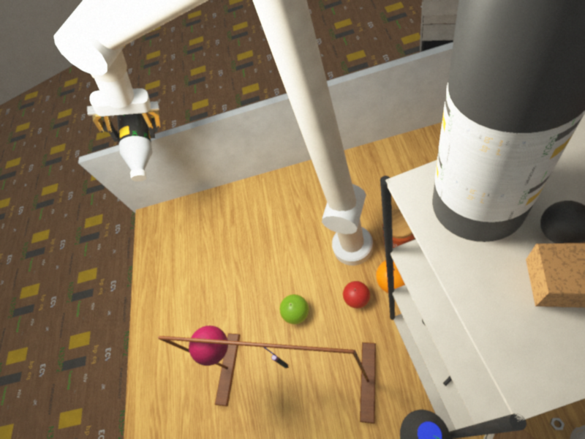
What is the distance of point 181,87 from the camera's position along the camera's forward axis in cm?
273.4

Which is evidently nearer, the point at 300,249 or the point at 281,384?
the point at 281,384

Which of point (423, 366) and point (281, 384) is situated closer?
point (423, 366)

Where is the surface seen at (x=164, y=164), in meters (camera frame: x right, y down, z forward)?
(-0.357, -0.152, 1.096)

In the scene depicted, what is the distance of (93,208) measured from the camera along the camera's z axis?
236.0 cm

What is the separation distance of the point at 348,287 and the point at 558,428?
1.521ft

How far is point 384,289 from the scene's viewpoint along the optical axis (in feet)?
2.933

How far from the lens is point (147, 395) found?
0.946m

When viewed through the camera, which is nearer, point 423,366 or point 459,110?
point 459,110

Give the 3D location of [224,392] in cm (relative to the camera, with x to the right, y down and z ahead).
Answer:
(-15.4, 39.3, 89.6)

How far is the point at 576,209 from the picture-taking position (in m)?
0.330

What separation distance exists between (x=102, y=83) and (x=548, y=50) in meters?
0.653

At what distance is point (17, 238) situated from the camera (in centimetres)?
238.4

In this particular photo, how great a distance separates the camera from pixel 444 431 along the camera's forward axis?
0.601 m

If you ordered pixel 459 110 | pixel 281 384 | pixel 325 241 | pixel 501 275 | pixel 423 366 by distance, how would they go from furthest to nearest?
pixel 325 241
pixel 281 384
pixel 423 366
pixel 501 275
pixel 459 110

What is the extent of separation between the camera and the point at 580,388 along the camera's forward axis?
0.303m

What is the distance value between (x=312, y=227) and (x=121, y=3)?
696 millimetres

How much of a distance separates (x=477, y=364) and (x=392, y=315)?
381 mm

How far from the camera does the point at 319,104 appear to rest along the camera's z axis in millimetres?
557

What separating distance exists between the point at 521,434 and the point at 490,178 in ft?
1.939

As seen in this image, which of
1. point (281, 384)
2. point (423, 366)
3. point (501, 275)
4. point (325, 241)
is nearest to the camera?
point (501, 275)

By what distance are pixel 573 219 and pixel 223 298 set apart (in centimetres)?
83.6

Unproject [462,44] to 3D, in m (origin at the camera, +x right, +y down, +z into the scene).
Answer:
(0.099, -0.102, 0.230)
